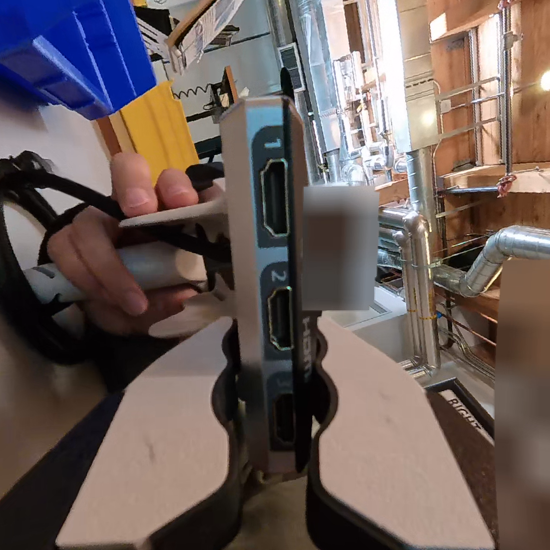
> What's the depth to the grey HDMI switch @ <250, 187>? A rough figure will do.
approx. 9 cm
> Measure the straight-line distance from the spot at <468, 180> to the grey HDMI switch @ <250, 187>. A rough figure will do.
approx. 425 cm
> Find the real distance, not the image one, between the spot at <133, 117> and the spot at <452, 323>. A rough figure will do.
approx. 418 cm
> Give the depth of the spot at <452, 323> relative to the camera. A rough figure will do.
approx. 426 cm
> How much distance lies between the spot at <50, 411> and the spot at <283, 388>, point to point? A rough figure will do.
approx. 17 cm
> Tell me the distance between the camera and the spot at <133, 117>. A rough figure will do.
approx. 76 cm
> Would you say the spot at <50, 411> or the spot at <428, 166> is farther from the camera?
the spot at <428, 166>
